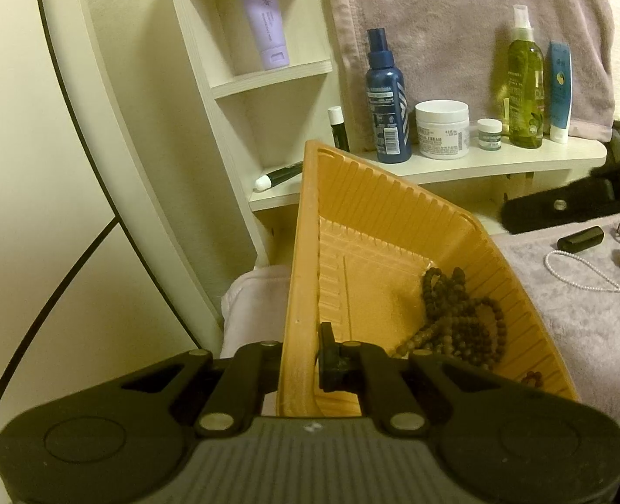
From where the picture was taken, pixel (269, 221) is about 381 millimetres away.
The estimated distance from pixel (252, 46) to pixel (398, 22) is 169 millimetres.
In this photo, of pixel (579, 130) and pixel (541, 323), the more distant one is pixel (579, 130).
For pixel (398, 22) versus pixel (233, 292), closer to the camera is pixel (398, 22).
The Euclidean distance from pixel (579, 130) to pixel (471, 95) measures 192 millimetres.
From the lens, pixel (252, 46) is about 317 millimetres away.
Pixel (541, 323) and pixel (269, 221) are 306 millimetres apart.
